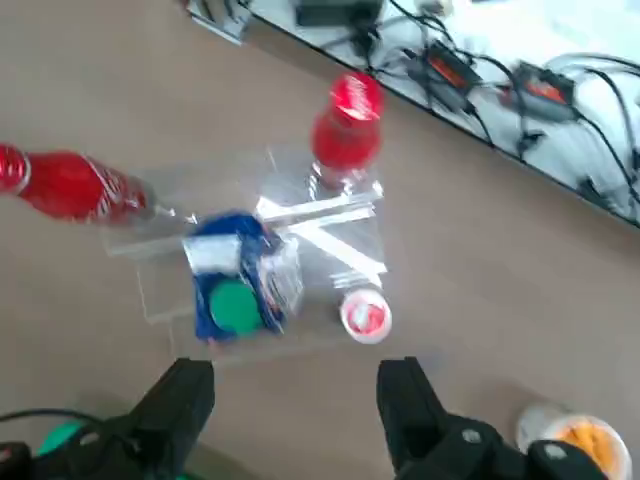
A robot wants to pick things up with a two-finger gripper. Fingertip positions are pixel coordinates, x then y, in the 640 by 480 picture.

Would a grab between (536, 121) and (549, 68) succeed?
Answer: Yes

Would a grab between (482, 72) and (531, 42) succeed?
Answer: No

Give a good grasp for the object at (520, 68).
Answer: [[529, 121], [541, 64]]

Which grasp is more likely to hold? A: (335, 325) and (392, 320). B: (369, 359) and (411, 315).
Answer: A

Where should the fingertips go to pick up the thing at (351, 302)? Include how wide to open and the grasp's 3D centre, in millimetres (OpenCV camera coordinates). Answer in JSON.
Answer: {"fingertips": [[338, 331], [387, 293]], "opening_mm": 75, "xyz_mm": [48, 81, 464]}

